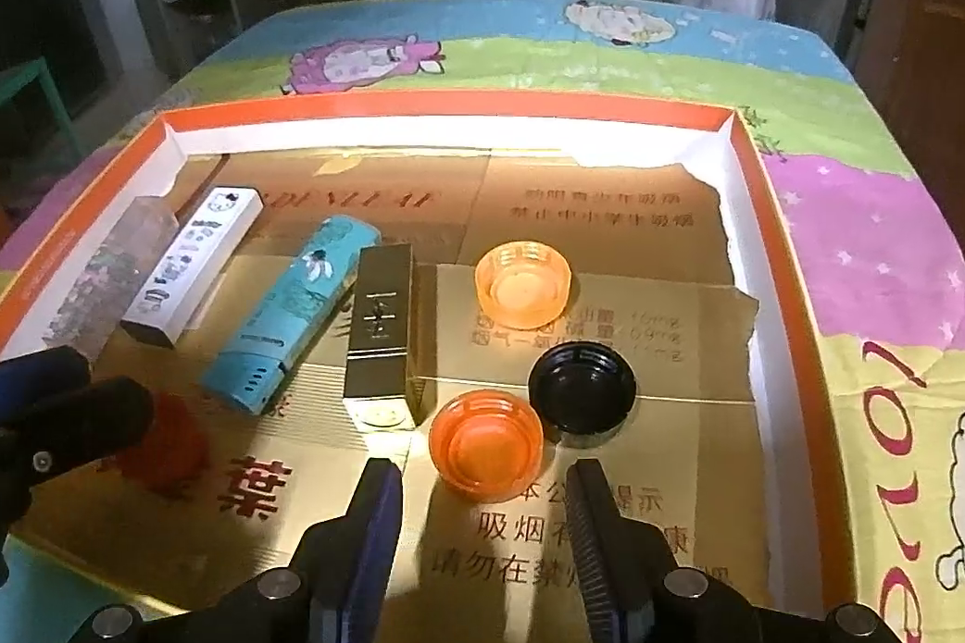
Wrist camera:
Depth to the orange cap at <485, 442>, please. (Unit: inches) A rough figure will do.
6 in
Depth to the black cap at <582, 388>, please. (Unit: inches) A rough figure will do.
6 in
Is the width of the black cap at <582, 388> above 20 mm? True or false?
true
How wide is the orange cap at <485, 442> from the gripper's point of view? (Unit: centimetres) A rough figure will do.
3 cm
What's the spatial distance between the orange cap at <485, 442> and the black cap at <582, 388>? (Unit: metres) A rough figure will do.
0.03 m
